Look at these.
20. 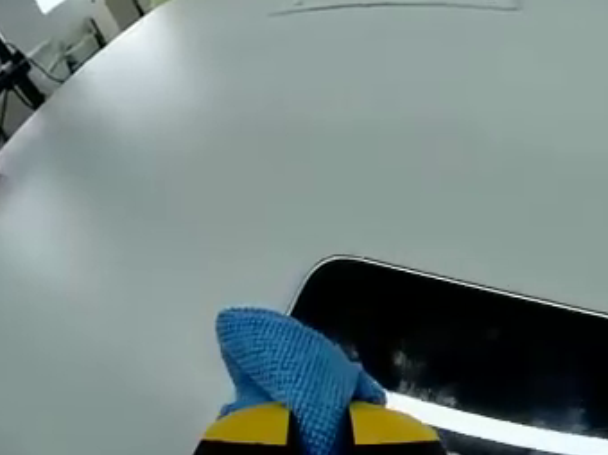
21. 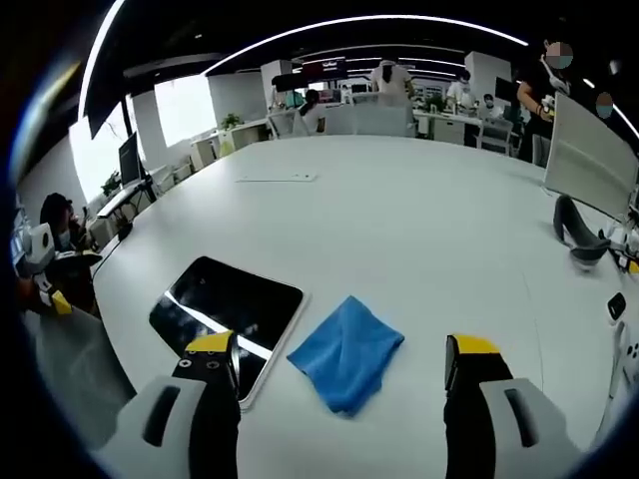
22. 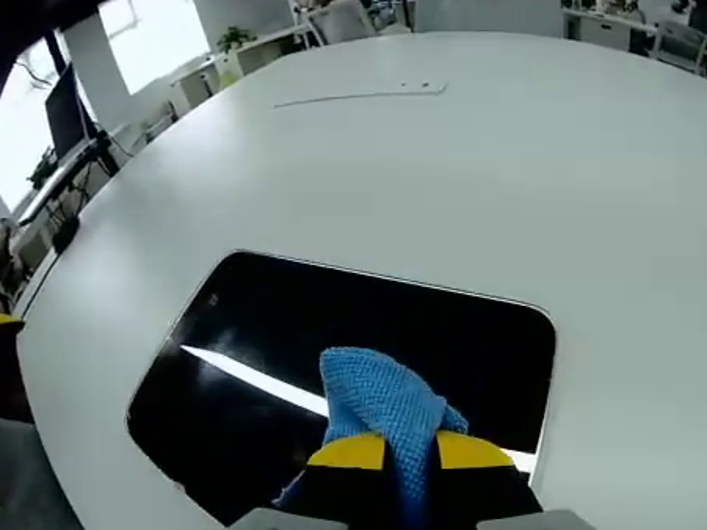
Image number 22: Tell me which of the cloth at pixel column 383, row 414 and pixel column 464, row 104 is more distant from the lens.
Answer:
Pixel column 464, row 104.
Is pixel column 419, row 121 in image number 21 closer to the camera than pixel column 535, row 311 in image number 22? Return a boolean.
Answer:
False
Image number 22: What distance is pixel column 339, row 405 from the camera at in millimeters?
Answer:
115 millimeters.
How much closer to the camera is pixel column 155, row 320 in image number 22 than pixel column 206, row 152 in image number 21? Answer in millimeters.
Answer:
3606 millimeters.
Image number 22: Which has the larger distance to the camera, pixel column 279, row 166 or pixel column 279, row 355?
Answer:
Pixel column 279, row 166.
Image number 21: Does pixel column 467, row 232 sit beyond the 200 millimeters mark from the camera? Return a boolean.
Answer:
True
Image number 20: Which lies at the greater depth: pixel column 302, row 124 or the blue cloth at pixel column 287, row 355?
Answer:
Pixel column 302, row 124.
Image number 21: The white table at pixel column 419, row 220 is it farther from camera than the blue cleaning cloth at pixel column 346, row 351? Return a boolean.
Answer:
True
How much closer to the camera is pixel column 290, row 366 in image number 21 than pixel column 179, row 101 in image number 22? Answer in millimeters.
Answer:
3586 millimeters.
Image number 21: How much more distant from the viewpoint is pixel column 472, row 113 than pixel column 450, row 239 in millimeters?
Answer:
2363 millimeters.
